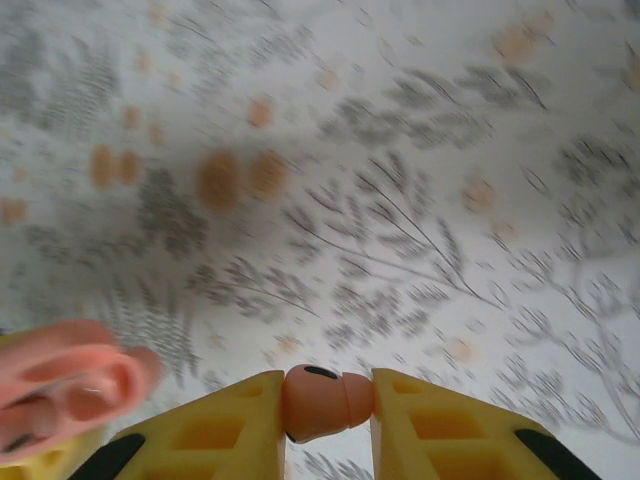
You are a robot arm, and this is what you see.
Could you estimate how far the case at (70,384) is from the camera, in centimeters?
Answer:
It's roughly 13.1 cm from the lens.
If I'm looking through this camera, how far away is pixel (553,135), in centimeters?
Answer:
Looks like 15.0 cm.
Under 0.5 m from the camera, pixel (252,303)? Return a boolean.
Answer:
True
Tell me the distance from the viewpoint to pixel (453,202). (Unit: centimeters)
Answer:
It's about 17.1 cm away.
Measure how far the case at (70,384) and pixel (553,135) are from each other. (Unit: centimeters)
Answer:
The distance is about 19.7 cm.
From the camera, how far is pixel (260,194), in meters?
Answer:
Roughly 0.233 m from the viewpoint.
